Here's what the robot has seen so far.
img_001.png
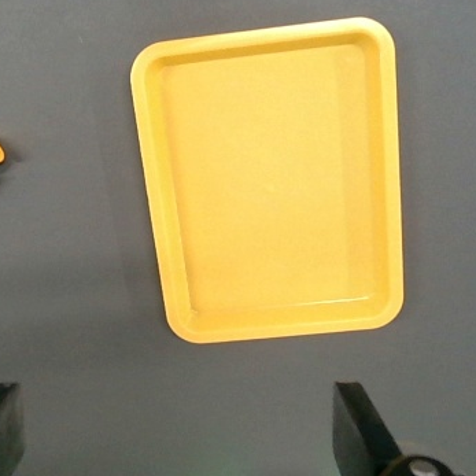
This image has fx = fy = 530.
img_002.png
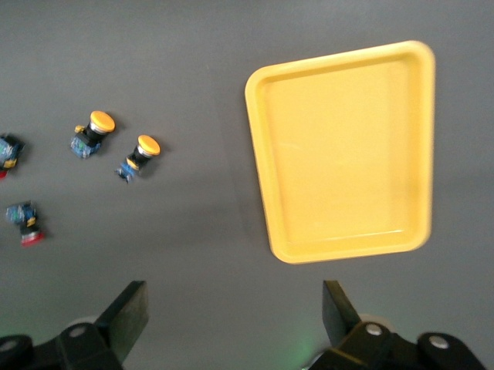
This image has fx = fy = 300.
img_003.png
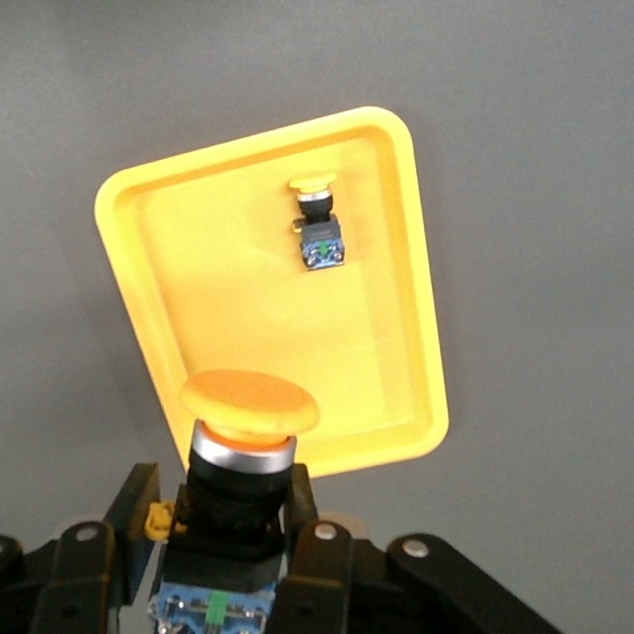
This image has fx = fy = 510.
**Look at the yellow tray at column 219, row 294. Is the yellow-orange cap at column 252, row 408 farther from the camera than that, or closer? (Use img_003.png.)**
closer

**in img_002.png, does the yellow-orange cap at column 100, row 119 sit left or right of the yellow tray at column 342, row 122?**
left

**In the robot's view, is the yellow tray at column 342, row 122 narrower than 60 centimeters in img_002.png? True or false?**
true

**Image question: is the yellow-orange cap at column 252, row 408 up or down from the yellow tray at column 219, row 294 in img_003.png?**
down

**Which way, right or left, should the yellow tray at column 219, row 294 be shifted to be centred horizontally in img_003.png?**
right

